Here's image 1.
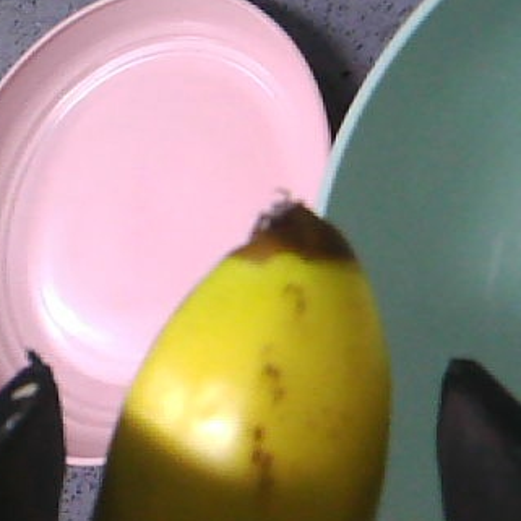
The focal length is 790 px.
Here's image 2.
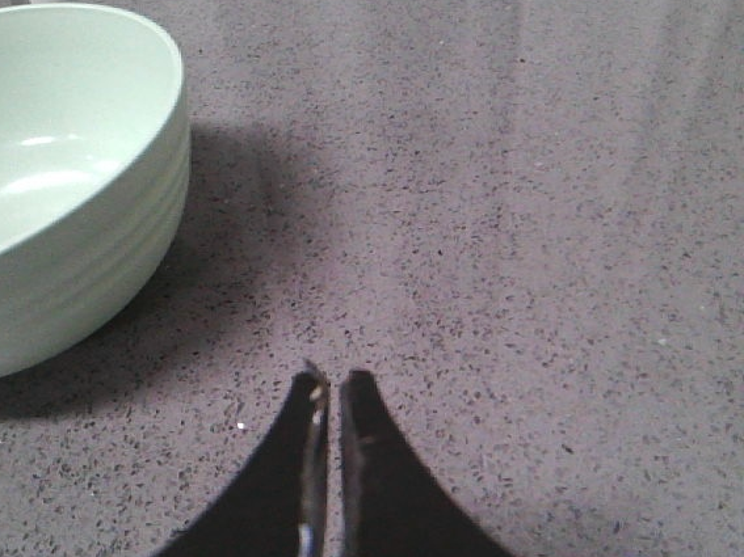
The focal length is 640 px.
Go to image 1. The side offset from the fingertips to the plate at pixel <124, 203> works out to 47 millimetres to the left.
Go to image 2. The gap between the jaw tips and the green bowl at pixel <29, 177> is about 281 millimetres.
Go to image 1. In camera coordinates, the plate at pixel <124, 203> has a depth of 337 millimetres.
